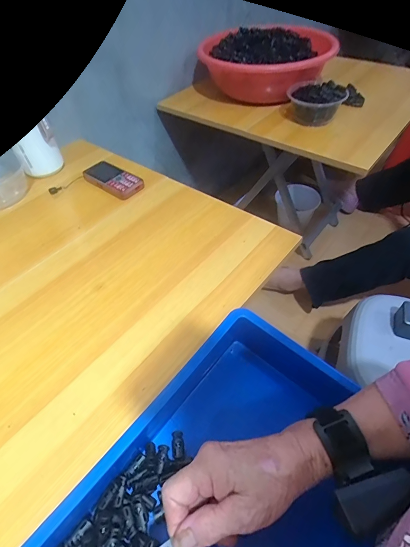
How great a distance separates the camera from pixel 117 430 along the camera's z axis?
333 mm

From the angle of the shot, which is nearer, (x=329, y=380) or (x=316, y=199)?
(x=329, y=380)

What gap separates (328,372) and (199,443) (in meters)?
0.173

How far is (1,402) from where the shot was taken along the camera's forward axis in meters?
0.360

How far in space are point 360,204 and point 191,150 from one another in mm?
752

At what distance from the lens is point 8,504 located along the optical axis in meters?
0.300

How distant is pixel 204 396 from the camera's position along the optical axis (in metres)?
0.408

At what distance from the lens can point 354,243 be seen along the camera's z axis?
1322mm

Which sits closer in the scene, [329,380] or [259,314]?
[329,380]

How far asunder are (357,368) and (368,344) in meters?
0.061

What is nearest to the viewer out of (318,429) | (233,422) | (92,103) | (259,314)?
(318,429)

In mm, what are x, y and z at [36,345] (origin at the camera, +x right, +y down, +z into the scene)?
(-214, 92, 404)

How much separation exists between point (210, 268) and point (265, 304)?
0.618m

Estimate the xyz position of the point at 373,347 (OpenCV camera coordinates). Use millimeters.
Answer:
(322, 141, 609)

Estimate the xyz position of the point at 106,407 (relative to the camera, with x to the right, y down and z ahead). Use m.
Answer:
(-0.109, 0.148, 0.351)

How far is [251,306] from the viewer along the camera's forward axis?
1051mm

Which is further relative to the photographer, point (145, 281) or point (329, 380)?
point (145, 281)

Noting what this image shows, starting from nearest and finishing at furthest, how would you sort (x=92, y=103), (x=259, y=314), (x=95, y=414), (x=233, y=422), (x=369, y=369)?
(x=95, y=414)
(x=233, y=422)
(x=369, y=369)
(x=92, y=103)
(x=259, y=314)

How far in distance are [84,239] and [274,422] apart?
40.3 centimetres

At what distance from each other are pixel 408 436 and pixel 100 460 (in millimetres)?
294

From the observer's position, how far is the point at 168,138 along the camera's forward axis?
1.033 m

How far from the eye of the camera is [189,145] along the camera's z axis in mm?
1334

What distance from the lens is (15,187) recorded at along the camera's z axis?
0.629 metres
